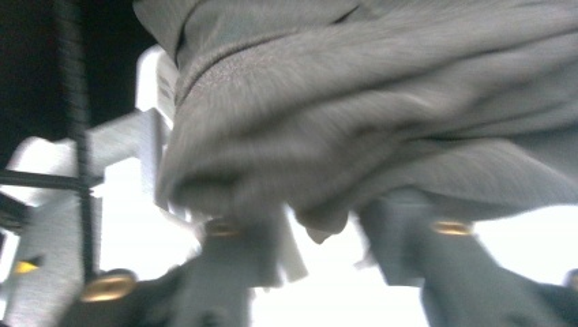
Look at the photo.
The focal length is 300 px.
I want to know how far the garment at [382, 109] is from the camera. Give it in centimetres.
6.9cm
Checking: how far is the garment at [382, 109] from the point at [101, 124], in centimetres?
143.4cm
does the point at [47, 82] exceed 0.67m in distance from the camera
yes
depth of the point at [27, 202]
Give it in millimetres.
1245mm
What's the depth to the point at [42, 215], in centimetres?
119.4cm
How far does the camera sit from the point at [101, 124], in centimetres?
124.2cm
